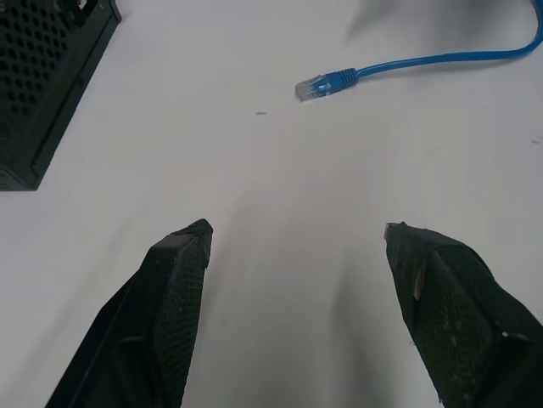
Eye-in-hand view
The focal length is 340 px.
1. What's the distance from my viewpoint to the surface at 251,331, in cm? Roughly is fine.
roughly 14 centimetres
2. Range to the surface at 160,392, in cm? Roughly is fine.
roughly 6 centimetres
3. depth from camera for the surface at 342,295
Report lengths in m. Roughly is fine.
roughly 0.14 metres
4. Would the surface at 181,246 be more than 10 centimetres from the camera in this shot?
nope
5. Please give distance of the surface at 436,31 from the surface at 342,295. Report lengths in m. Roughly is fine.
roughly 0.21 metres
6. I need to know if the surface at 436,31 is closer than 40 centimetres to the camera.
yep
